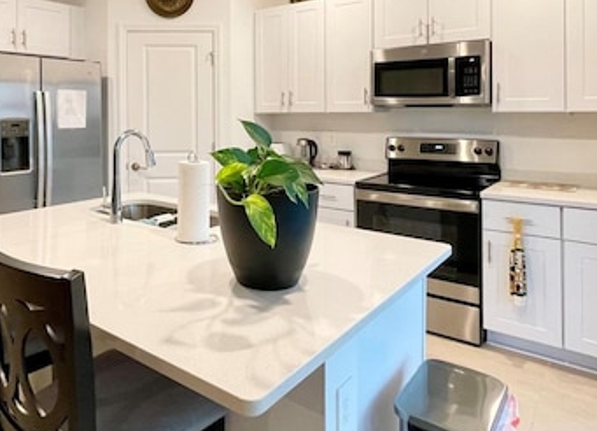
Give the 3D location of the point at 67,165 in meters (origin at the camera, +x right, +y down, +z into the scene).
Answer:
(-1.71, -0.36, 3.46)

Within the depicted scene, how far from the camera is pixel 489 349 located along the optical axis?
315cm

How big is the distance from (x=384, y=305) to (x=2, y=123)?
291 centimetres

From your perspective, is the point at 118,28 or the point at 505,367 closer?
the point at 505,367

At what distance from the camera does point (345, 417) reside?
130 centimetres

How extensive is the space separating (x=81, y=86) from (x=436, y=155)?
263 cm

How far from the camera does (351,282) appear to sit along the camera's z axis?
1.41 meters

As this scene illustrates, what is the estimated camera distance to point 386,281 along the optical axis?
4.68ft

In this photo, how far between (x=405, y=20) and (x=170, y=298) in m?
2.82

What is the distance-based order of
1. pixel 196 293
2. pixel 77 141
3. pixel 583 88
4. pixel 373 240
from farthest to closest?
pixel 77 141
pixel 583 88
pixel 373 240
pixel 196 293

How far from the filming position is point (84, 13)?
374 cm

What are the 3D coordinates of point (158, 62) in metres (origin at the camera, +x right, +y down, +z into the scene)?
(-1.13, -1.23, 3.76)

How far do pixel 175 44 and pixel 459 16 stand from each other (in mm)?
2073

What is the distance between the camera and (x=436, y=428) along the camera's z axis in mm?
1414

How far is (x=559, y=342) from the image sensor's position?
2958 mm

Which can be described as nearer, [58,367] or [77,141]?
[58,367]

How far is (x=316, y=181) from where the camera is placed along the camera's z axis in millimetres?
1288

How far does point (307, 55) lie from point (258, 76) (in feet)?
1.62

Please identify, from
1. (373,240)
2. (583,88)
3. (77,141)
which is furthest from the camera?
(77,141)

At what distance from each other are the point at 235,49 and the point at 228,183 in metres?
2.89

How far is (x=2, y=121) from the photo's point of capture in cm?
304

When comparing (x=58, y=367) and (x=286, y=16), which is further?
(x=286, y=16)

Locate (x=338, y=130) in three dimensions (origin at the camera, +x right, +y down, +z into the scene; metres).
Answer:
(0.31, -0.71, 4.12)
